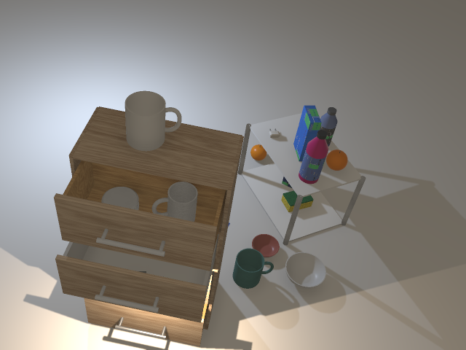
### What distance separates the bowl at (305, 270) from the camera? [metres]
1.74

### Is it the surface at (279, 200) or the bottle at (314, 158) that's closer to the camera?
bottle at (314, 158)

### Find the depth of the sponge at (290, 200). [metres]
1.90

